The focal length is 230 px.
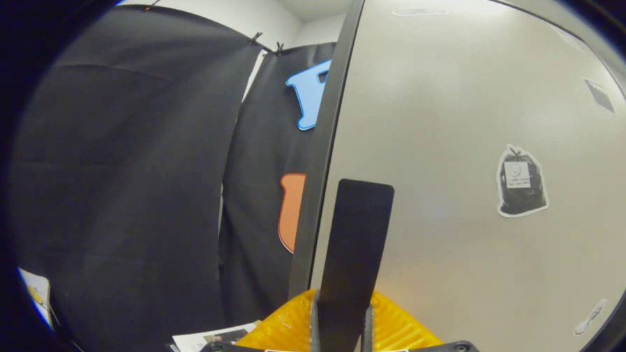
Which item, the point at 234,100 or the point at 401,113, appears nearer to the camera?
the point at 401,113

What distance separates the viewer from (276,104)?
2.537ft

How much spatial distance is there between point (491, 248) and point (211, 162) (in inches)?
32.61

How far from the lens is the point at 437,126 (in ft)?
0.445

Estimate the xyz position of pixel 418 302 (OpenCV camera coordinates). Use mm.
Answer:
(70, 95, 115)

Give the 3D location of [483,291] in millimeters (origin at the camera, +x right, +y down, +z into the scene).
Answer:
(114, 84, 97)

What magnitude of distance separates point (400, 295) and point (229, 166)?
0.783 meters

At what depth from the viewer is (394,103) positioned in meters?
0.151

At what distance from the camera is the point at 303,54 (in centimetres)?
78.0

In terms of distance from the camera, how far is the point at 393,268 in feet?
0.421

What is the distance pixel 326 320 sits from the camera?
103 millimetres

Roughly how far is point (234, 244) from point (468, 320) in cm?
79.5

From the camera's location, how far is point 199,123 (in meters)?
0.726

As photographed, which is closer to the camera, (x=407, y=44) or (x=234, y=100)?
(x=407, y=44)

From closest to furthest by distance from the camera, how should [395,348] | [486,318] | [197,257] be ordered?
[395,348] → [486,318] → [197,257]

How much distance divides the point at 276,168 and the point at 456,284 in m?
0.669

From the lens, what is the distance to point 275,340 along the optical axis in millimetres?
72

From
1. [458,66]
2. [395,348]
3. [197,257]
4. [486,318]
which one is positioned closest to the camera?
[395,348]

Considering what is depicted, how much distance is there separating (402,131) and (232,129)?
2.510ft

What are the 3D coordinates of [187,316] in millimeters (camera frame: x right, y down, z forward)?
(-533, 599, 616)

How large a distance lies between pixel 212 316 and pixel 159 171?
2.255 ft

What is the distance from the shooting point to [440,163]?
0.130 metres

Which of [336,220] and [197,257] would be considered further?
[197,257]
